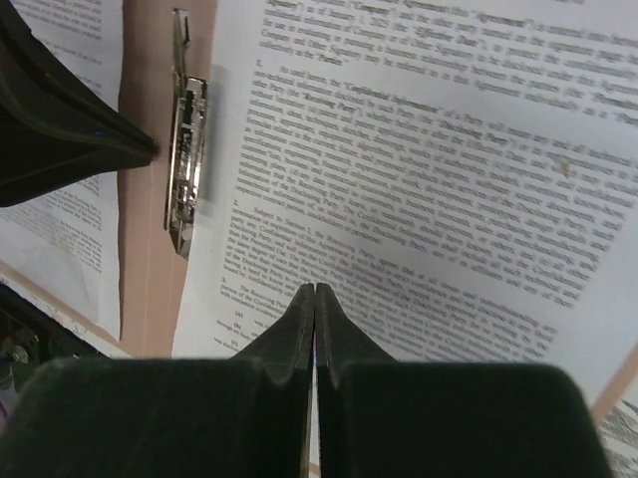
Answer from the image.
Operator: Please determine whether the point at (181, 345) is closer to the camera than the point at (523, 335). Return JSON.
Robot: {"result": false}
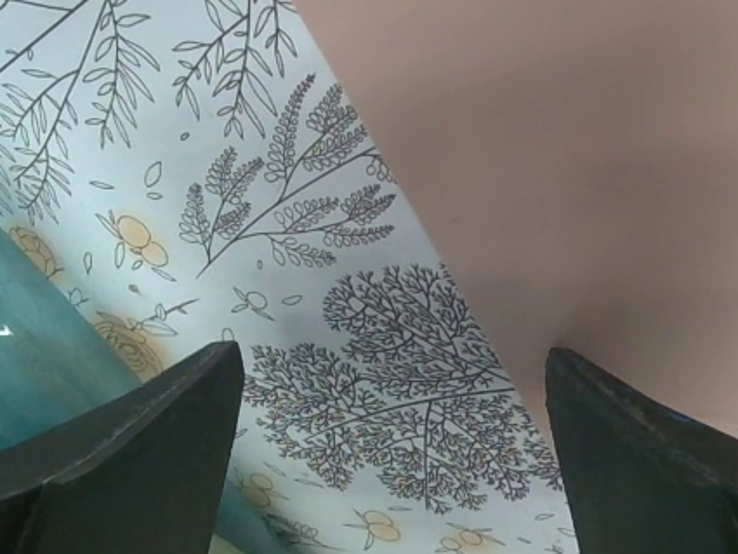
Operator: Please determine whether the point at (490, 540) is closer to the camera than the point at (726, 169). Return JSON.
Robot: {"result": false}
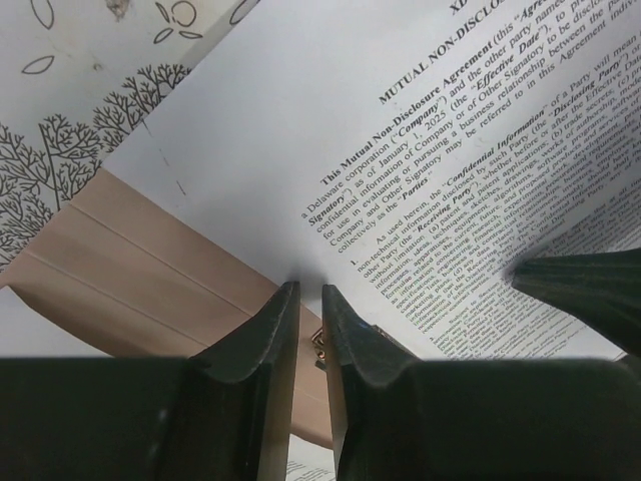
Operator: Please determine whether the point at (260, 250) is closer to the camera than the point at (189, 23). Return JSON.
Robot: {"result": false}
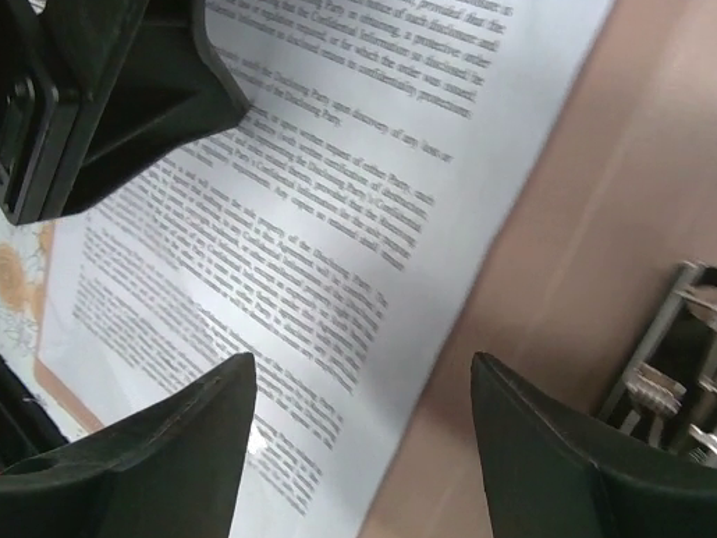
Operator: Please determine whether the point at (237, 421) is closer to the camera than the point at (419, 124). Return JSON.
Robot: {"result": true}
